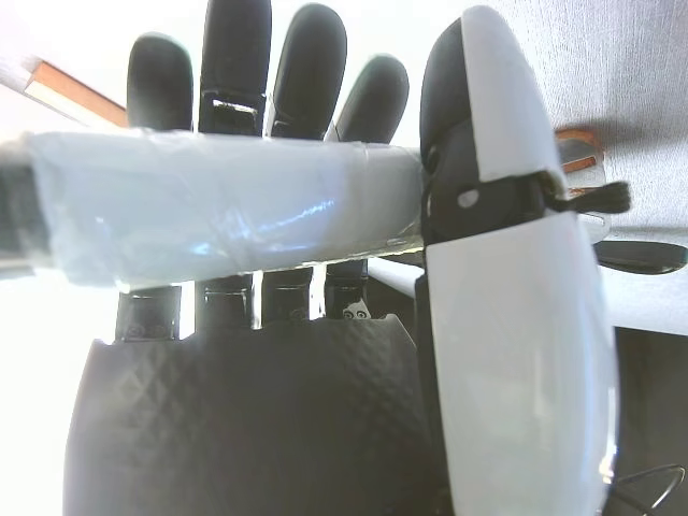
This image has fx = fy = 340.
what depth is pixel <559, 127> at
Judging by eye, pixel <559, 127> is 15.7 centimetres from the camera.
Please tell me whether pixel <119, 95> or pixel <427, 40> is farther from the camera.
Checking pixel <119, 95> against pixel <427, 40>, the farther from the camera turns out to be pixel <119, 95>.
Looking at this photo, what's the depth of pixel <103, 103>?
The camera is separated from pixel <103, 103> by 21.5 centimetres.
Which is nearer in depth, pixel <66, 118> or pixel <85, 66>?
Of pixel <66, 118> and pixel <85, 66>, nearest the camera position is pixel <85, 66>.
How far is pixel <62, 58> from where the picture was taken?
In camera coordinates, pixel <62, 58> has a depth of 18.5 centimetres.
